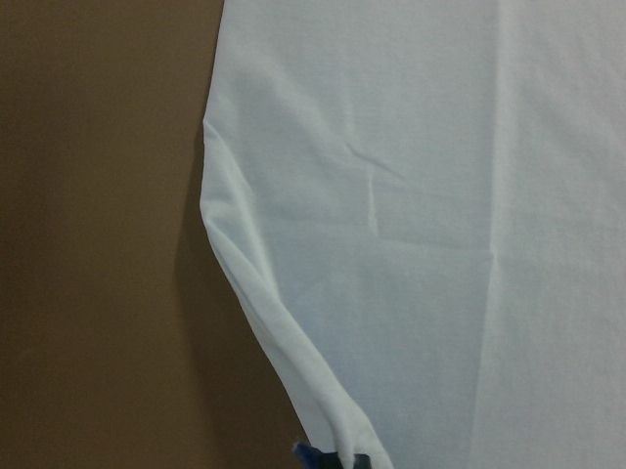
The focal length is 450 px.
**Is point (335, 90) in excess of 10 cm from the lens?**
yes

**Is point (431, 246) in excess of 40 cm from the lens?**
no

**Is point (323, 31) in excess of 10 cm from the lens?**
yes

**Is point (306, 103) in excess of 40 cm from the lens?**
no

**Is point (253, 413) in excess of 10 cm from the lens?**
yes

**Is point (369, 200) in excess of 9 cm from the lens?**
yes

